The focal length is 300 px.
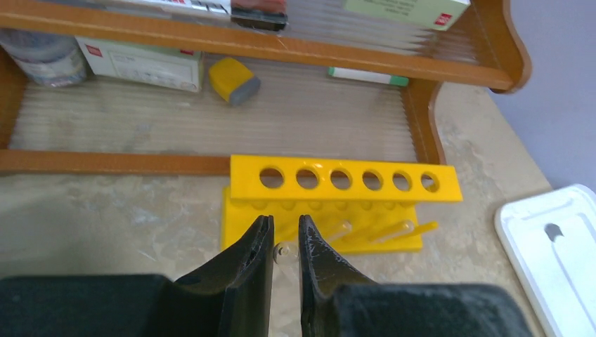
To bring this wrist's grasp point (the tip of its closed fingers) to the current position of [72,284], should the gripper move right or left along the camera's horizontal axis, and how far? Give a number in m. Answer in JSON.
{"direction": "left", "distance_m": 0.018}

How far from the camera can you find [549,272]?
0.41 metres

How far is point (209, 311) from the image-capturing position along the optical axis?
0.04 metres

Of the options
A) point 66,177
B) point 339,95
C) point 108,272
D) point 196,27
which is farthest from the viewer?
point 339,95

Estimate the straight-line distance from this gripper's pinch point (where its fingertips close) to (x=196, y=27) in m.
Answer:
0.16

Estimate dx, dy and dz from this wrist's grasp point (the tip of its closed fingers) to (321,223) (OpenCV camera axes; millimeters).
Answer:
(29, 34, 190)

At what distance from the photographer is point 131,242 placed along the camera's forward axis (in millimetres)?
289

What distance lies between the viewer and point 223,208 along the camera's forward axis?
1.060ft

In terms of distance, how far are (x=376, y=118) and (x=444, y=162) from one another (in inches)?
4.31

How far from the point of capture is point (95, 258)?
27.6 cm

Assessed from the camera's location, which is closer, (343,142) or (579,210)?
(343,142)

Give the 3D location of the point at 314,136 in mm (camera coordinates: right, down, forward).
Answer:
(16, -45, 392)

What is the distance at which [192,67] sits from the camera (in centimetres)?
31.0

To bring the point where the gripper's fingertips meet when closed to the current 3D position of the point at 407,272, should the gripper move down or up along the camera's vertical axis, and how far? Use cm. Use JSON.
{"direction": "down", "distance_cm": 9.5}

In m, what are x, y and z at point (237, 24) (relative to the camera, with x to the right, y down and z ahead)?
(-0.048, -0.108, 0.222)

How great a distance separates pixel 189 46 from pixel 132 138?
16.6 cm

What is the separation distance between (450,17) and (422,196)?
170 millimetres

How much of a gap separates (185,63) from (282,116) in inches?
5.21

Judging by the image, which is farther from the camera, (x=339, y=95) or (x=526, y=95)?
(x=526, y=95)

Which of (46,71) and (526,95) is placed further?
(526,95)

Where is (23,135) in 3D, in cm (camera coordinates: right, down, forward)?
(-27.7, -3.6, 29.8)

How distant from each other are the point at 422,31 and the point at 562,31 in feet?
1.08

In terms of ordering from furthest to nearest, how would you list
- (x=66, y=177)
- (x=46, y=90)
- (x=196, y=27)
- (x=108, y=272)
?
(x=46, y=90) → (x=66, y=177) → (x=108, y=272) → (x=196, y=27)

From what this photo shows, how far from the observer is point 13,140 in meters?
0.29

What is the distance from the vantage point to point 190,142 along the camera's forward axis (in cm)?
34.1

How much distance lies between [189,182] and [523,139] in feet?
1.88

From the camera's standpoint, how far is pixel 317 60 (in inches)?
9.28
